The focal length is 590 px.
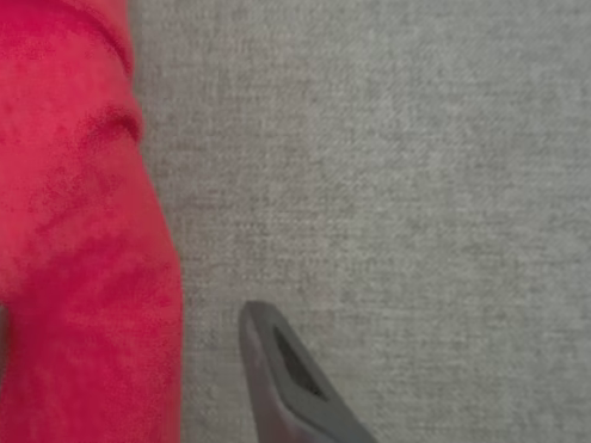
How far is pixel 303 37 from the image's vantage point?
126 mm

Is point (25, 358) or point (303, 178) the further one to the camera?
point (303, 178)

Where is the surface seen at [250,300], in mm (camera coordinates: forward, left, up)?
(106, 8, -14)

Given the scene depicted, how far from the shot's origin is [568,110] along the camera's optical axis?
0.128 metres

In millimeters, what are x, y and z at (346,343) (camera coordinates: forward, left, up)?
(114, -10, -23)

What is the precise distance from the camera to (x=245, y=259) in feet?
0.376

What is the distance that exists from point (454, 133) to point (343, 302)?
39 millimetres

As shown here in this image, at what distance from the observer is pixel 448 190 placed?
12.2 cm

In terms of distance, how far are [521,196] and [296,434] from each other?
68mm

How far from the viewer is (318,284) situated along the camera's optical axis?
4.54 inches

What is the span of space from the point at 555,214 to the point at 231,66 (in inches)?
2.66

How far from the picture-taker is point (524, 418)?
115 millimetres

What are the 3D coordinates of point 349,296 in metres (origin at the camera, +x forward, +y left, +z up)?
(0.116, -0.010, -0.014)

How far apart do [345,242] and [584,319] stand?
0.045 metres

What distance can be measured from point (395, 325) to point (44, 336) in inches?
2.57

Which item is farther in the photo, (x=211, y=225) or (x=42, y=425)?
(x=211, y=225)

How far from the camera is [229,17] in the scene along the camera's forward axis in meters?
0.125

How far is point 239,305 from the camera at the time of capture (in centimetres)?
11.3

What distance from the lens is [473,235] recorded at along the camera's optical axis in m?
0.121

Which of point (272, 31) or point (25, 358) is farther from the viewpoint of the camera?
point (272, 31)

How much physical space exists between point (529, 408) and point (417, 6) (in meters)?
0.080
